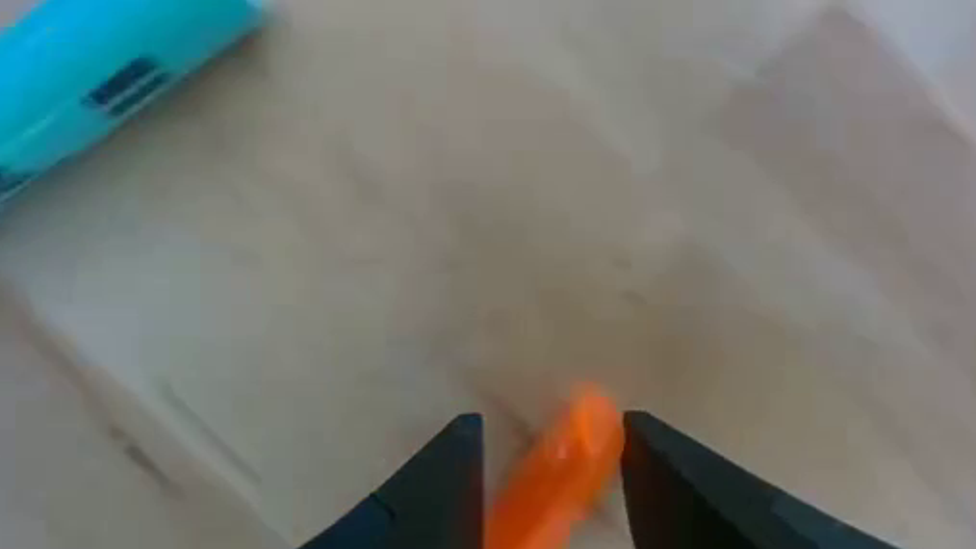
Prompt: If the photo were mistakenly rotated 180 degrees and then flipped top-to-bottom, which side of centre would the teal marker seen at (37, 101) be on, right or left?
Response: Right

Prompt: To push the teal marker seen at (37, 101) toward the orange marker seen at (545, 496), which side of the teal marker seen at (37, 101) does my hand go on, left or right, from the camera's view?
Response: Left

